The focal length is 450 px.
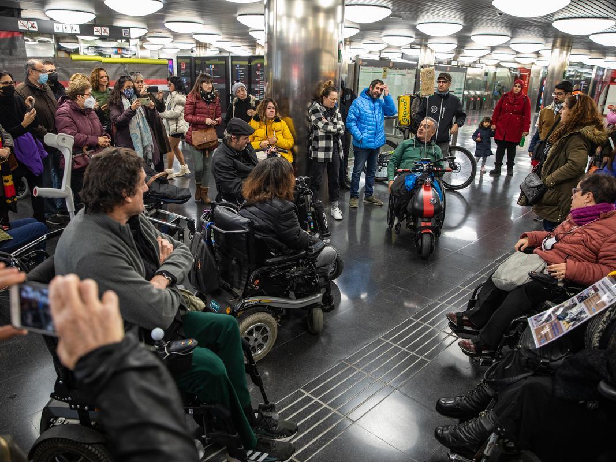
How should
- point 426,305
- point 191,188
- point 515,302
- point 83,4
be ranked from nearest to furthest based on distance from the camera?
point 515,302 < point 426,305 < point 191,188 < point 83,4

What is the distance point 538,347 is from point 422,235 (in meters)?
2.78

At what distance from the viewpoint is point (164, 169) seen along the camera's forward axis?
23.1ft

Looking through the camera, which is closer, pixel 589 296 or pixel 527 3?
pixel 589 296

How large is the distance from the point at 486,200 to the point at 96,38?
8916mm

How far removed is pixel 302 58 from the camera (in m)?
6.06

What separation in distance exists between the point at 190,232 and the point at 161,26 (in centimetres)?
1310

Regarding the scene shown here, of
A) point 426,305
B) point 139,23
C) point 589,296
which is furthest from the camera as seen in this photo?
point 139,23

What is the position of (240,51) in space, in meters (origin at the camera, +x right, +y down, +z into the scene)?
(-3.82, -10.14, 25.51)

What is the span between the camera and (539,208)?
4745mm

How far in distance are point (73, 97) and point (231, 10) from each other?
7.18m

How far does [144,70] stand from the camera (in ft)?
31.2

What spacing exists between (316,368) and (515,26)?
38.4 ft

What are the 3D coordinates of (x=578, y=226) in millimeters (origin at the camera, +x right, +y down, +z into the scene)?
(1733, -31, 2939)

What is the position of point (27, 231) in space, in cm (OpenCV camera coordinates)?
(-217, 1, 347)

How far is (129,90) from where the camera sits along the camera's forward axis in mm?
5414

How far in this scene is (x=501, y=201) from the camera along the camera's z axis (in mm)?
7266

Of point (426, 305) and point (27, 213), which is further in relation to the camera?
point (27, 213)

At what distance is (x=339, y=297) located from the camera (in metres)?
3.99

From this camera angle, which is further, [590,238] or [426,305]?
[426,305]

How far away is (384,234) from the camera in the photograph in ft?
18.3

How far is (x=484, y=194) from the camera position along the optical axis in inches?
301

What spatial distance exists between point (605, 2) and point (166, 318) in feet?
31.4
